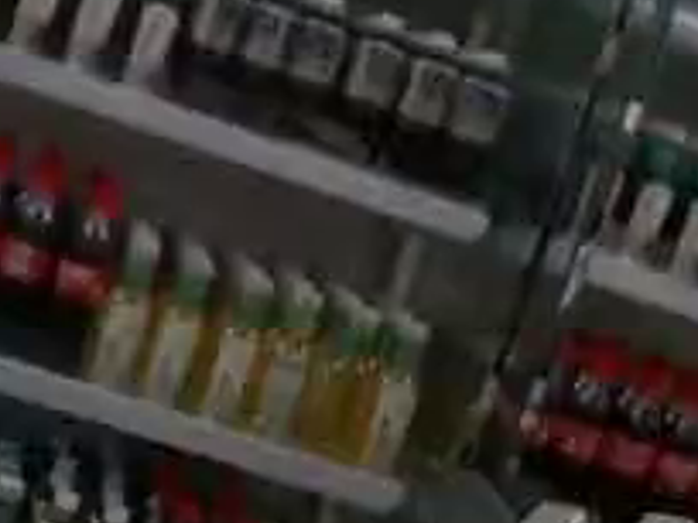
<question>Guess how far the surface at (682, 56) is from the lens. Tell me briefly.</question>
<answer>Maybe 1.59 metres.</answer>
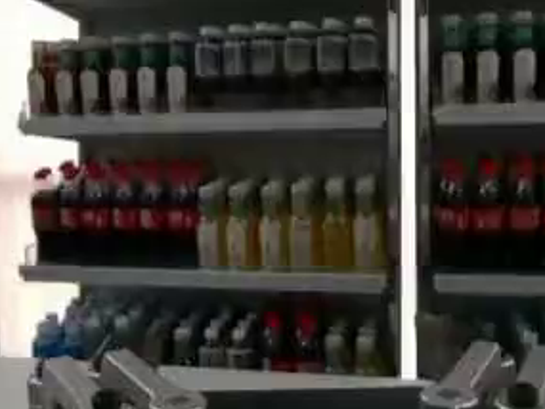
<question>Guess how far the surface at (127, 43) is from the lens. Tell me briefly.</question>
<answer>Maybe 1.52 metres.</answer>
